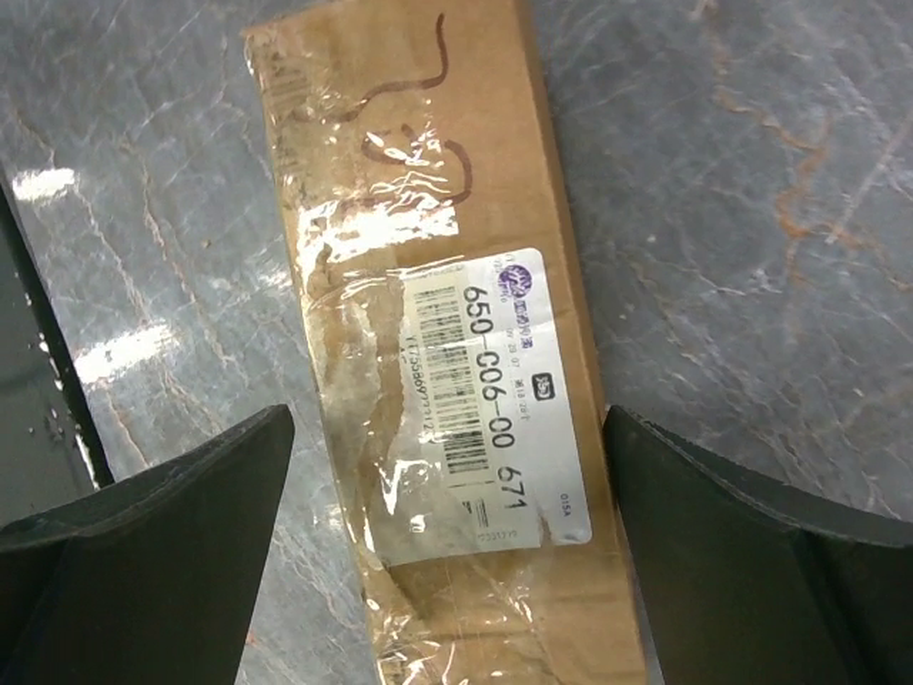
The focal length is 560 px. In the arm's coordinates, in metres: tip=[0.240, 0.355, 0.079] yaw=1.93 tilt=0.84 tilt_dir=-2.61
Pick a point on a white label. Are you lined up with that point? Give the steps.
White label: pixel (482, 374)
Going straight down, the gripper lands at: (446, 421)
Error right in the picture ≈ 0.010 m
Error up in the picture ≈ 0.013 m
Picture right, in the arm's axes = (cos(yaw), sin(yaw)) = (cos(1.93), sin(1.93)) = (-0.352, 0.936)
Picture up, in the arm's axes = (-sin(yaw), cos(yaw)) = (-0.936, -0.352)
Move = error right × picture right + error up × picture up = 0.010 × (-0.352, 0.936) + 0.013 × (-0.936, -0.352) = (-0.016, 0.005) m
Target = tip + move = (0.240, 0.355) + (-0.016, 0.005) = (0.224, 0.360) m
Distance to move = √((-0.016)² + 0.005²) = 0.017 m
Lined up (within 0.02 m)? 0.017 < 0.02, so yes
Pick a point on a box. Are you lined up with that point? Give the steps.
Box: pixel (422, 203)
Going straight down, the gripper lands at: (446, 421)
Error right in the picture ≈ -0.004 m
Error up in the picture ≈ 0.056 m
Picture right, in the arm's axes = (cos(yaw), sin(yaw)) = (cos(1.93), sin(1.93)) = (-0.352, 0.936)
Picture up, in the arm's axes = (-sin(yaw), cos(yaw)) = (-0.936, -0.352)
Move = error right × picture right + error up × picture up = -0.004 × (-0.352, 0.936) + 0.056 × (-0.936, -0.352) = (-0.051, -0.023) m
Target = tip + move = (0.240, 0.355) + (-0.051, -0.023) = (0.189, 0.332) m
Distance to move = √((-0.051)² + (-0.023)²) = 0.056 m
Lined up (within 0.02 m)? 0.056 ≥ 0.02, so no
